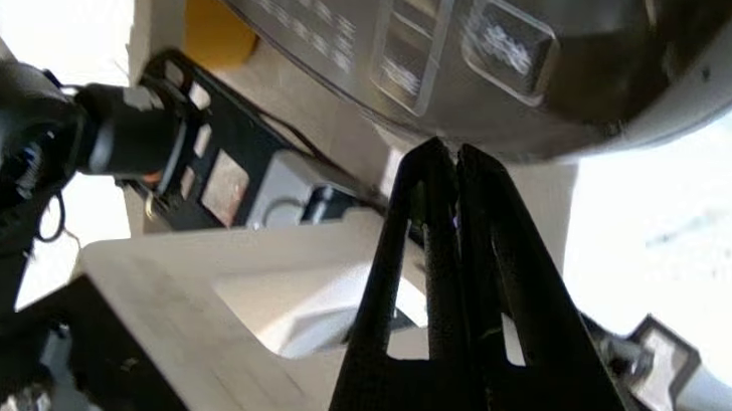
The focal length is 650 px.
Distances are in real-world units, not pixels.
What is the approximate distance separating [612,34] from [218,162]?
0.495 meters

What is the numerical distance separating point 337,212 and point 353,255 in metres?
0.089

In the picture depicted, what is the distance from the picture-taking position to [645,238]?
0.360 m

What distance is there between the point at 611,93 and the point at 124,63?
71.1 cm

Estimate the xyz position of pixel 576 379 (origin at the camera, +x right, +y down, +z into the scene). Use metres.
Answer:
(0.025, 0.021, 0.076)

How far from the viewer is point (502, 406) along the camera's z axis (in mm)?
75

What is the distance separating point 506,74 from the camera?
155 mm

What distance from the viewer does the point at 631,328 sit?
385mm

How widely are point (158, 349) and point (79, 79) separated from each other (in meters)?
0.692

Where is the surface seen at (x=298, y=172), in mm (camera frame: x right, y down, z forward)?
(-53, -27, 516)

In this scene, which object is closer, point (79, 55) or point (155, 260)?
point (155, 260)

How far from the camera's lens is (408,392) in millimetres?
77

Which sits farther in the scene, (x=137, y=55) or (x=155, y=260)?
(x=137, y=55)

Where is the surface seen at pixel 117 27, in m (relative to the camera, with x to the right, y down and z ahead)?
(-0.283, -0.203, 0.746)

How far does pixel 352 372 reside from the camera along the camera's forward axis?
0.264 feet

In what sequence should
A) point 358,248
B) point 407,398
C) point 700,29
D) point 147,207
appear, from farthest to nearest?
point 147,207 → point 358,248 → point 700,29 → point 407,398

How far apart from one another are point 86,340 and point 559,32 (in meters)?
0.225

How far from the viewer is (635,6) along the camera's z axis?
127mm

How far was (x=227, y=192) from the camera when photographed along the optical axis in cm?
58.9

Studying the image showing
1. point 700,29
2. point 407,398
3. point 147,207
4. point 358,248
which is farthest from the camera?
point 147,207

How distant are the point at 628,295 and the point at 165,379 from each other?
26.5cm

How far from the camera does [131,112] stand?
578mm
